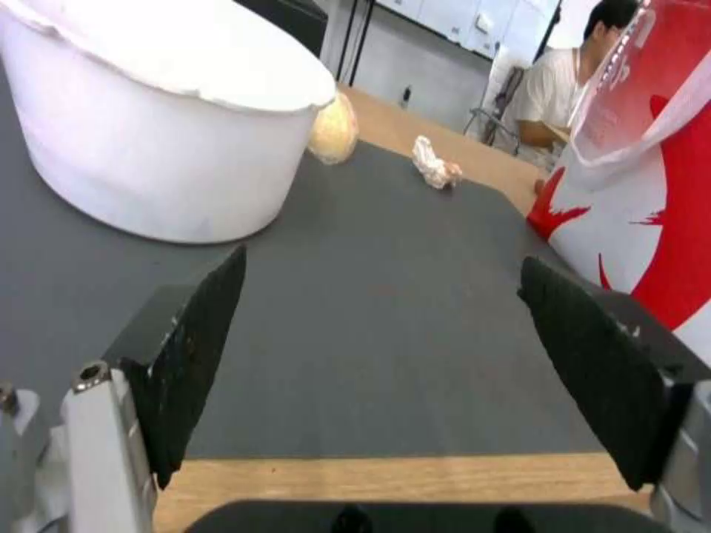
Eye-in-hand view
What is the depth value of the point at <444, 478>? Around 20 cm.
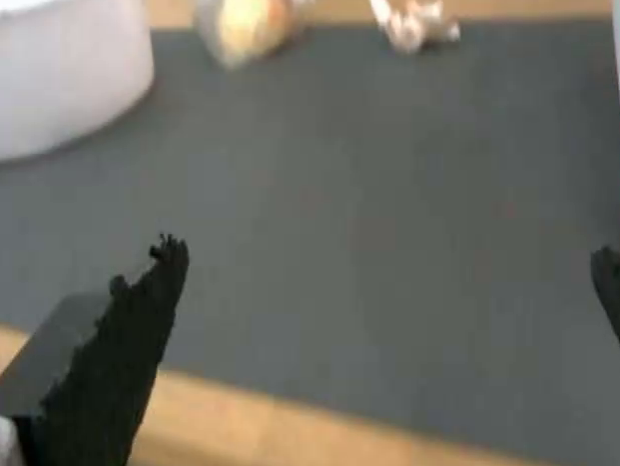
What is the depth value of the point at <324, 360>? Around 24 cm.
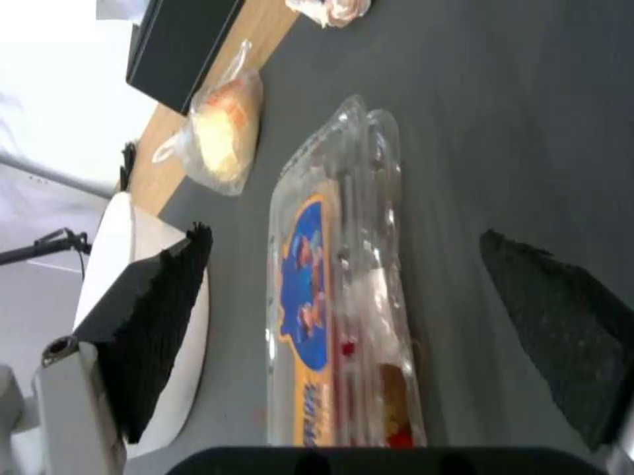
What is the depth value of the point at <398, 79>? Around 23 cm.
